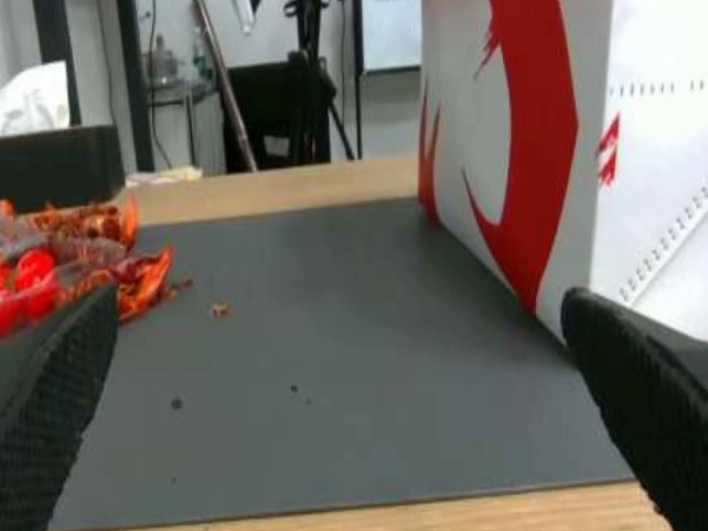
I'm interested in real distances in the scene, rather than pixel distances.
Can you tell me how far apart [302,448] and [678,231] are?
189 mm

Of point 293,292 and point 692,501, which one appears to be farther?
point 293,292

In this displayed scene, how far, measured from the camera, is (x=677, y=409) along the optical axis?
0.305 ft

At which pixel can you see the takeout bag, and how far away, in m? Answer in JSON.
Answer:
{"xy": [645, 76], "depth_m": 0.243}

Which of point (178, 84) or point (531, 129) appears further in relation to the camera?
point (178, 84)

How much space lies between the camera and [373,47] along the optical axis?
2.587 metres

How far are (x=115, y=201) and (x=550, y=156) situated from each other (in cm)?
61.5

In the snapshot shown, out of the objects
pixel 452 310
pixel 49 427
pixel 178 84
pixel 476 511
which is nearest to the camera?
pixel 49 427

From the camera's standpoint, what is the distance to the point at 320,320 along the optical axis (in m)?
0.344

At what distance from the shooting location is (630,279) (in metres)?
0.264

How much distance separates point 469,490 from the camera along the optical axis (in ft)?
0.694

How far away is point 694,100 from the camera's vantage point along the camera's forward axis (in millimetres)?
250

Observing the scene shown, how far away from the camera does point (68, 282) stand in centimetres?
34.0

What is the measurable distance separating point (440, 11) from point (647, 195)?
0.644 ft

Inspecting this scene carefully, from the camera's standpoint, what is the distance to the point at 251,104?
8.853 feet

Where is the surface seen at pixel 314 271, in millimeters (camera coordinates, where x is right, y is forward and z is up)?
(-31, 417, -4)

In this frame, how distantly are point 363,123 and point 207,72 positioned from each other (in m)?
0.834

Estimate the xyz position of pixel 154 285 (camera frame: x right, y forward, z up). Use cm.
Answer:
(-15.1, 39.0, -1.2)
